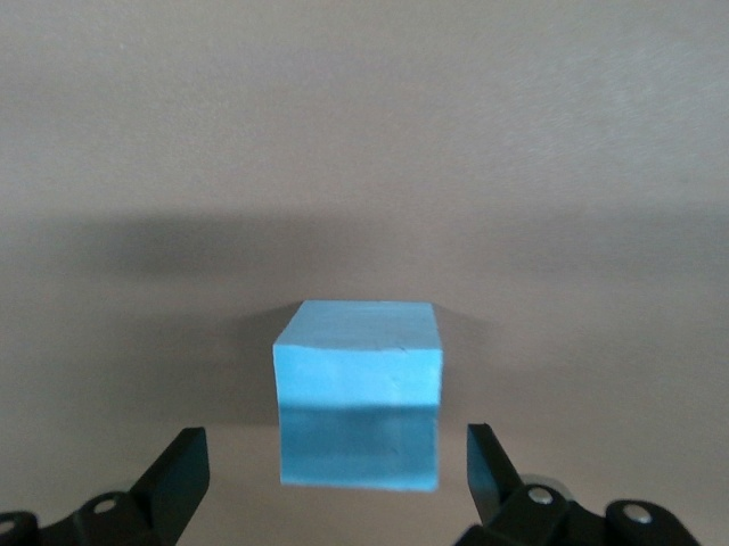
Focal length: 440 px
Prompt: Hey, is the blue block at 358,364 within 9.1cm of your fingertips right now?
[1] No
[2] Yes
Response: 2

